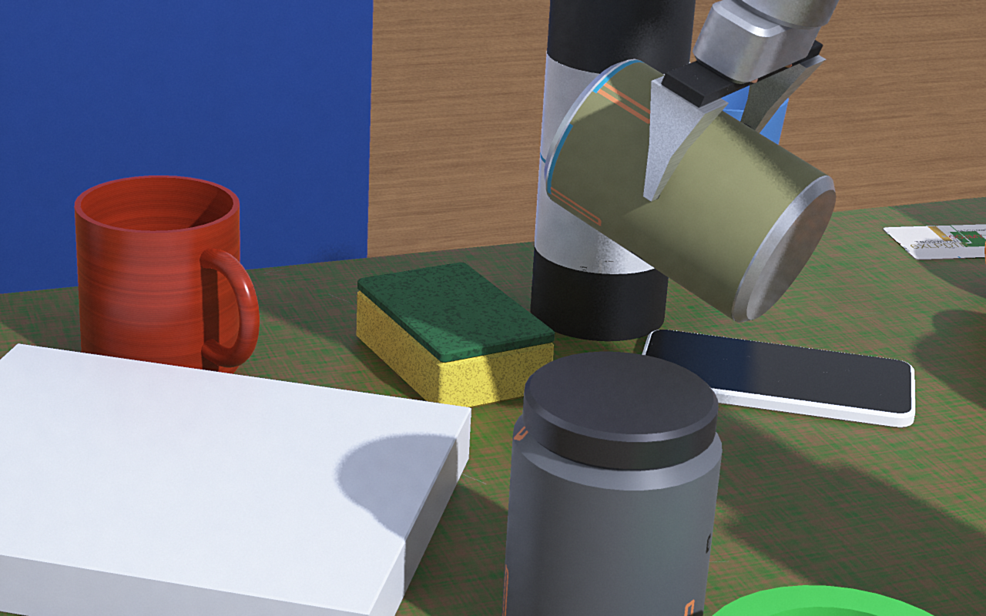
Determine whether the jar at pixel (612, 490) is positioned farther from the camera than the can at pixel (707, 208).
Answer:
no
For the surface at (135, 63) and the surface at (316, 362), whose distance to the camera is larger?
Answer:
the surface at (135, 63)
Does the sponge at pixel (452, 334) or the surface at (401, 604) sit farther from the camera?
Answer:
the sponge at pixel (452, 334)
Would you say the mug at pixel (164, 273) sits under 100 centimetres away from the camera?
Answer:
yes
From the camera, how far is the surface at (692, 497)?
Answer:
65.4 centimetres
Is the surface at (349, 589) less than 170 centimetres away from where the picture was taken?
Answer:
yes
